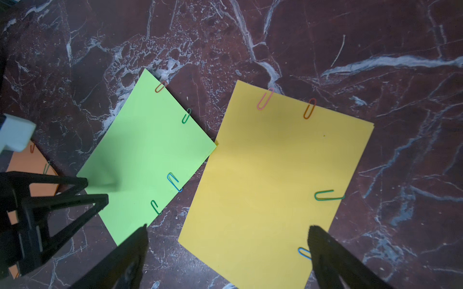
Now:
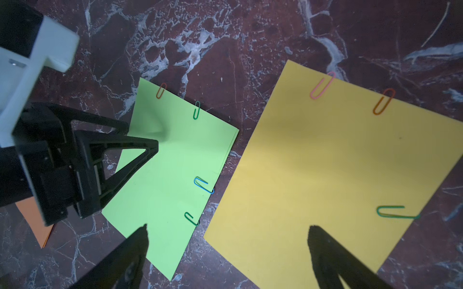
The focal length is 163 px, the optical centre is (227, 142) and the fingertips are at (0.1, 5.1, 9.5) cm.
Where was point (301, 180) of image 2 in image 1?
[257, 177]
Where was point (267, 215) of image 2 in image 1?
[232, 212]
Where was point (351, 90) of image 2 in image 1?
[286, 101]
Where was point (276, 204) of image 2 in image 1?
[239, 201]
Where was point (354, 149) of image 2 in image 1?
[293, 147]
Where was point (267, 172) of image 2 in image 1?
[229, 174]
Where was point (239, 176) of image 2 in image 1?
[206, 180]
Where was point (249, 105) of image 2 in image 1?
[211, 118]
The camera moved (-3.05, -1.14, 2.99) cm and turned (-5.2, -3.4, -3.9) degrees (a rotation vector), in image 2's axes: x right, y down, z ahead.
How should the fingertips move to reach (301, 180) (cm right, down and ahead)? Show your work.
Match in image 1: (257, 177)
Lens distortion: small
With the camera's turn undone = (257, 177) rotated by (5.2, 3.4, 3.9) degrees = (265, 164)
Disparity in x = 265 - 301 = -36 px
Pixels from centre = 265 - 227 = 38 px
Depth = (focal length * move right - pixels from centre * move ahead) / disparity = (163 * (-3.05) - 38 * 2.99) / (-36) = (-497.15 - 113.62) / (-36) = -610.77 / (-36) = 17.0 cm
Right of the camera: about 7.8 cm
Down from the camera: about 3.7 cm
Offset = (right, down, depth) - fingertips = (7.8, 3.7, 17.0) - (0.1, 5.1, 9.5) = (7.7, -1.4, 7.5) cm
If I closed now, would that point be between the fingertips? no
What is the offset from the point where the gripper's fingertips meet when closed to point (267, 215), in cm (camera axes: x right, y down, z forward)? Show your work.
Match in image 1: (232, 212)
Lens distortion: small
With the camera's turn undone = (232, 212) rotated by (5.2, 3.4, 3.9) degrees = (237, 196)
Disparity in x = 237 - 267 = -30 px
Pixels from centre = 237 - 227 = 10 px
Depth = (focal length * move right - pixels from centre * move ahead) / disparity = (163 * (-3.05) - 10 * 2.99) / (-30) = (-497.15 - 29.9) / (-30) = -527.05 / (-30) = 17.6 cm
Right of the camera: about 4.4 cm
Down from the camera: about 7.4 cm
Offset = (right, down, depth) - fingertips = (4.4, 7.4, 17.6) - (0.1, 5.1, 9.5) = (4.3, 2.3, 8.1) cm
If I closed now, would that point be between the fingertips? no
